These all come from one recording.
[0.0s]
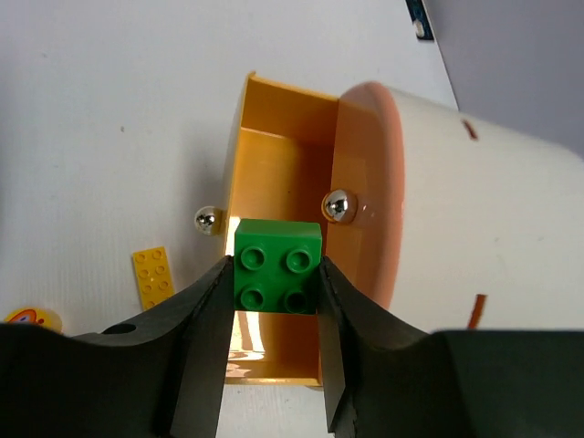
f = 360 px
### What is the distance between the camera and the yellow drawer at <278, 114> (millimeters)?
307

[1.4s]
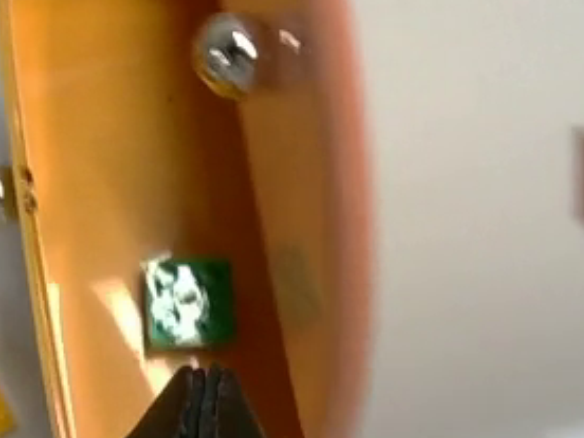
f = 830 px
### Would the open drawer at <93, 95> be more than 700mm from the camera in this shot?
no

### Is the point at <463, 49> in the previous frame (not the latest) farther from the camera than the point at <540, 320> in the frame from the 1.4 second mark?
yes

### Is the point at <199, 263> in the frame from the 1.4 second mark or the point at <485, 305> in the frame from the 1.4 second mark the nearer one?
point at <485, 305> in the frame from the 1.4 second mark

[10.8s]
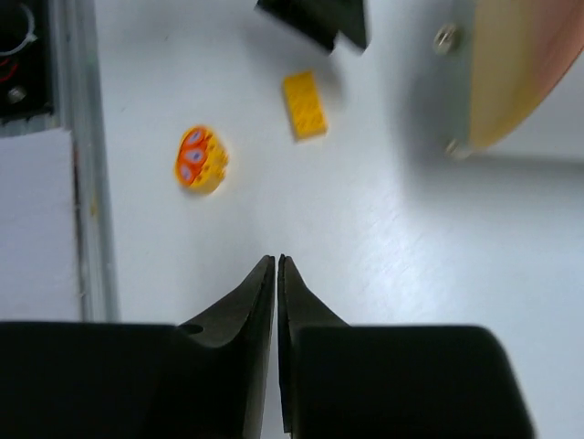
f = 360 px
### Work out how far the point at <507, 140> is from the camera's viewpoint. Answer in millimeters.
228

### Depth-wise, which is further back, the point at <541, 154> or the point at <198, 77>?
point at <198, 77>

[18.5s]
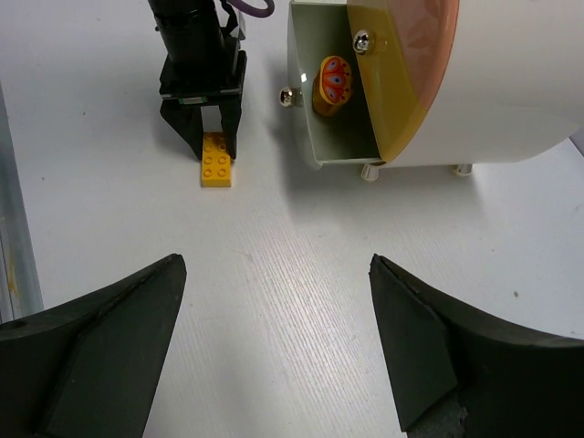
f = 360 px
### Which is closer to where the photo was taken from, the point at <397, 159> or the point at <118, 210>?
point at <397, 159>

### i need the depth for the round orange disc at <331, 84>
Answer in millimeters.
418

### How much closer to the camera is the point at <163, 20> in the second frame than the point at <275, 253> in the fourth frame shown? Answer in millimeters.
52

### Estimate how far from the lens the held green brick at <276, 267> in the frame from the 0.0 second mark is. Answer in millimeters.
137

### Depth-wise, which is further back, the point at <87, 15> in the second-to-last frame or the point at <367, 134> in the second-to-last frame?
point at <87, 15> in the second-to-last frame

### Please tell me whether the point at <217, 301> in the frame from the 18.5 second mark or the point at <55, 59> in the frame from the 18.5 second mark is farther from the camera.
point at <55, 59> in the frame from the 18.5 second mark

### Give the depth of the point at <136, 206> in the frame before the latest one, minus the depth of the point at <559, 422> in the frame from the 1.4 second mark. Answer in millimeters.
140

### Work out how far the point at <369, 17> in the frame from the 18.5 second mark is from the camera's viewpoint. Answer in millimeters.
343

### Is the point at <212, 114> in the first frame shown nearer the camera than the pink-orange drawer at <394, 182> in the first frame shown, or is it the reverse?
pink-orange drawer at <394, 182> in the first frame shown

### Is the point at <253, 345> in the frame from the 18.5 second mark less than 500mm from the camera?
yes

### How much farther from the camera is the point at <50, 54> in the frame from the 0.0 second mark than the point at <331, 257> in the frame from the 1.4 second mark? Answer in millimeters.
212

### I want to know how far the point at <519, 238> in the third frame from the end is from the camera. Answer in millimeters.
193

